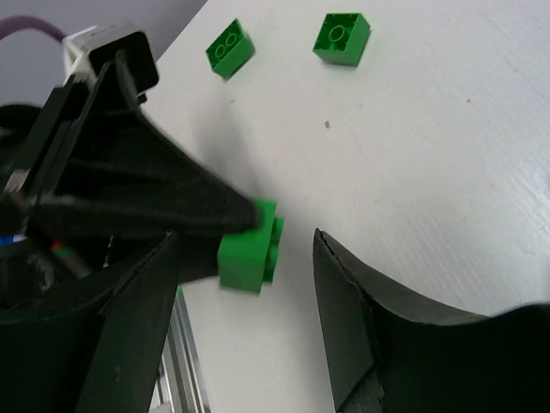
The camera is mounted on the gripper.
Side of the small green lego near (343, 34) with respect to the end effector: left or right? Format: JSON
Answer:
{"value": "right"}
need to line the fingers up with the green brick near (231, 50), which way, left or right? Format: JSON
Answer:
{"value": "left"}
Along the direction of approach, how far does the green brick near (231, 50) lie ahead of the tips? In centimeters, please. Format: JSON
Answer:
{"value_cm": 26.6}
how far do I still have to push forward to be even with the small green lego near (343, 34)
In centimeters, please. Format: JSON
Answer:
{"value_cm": 18.9}
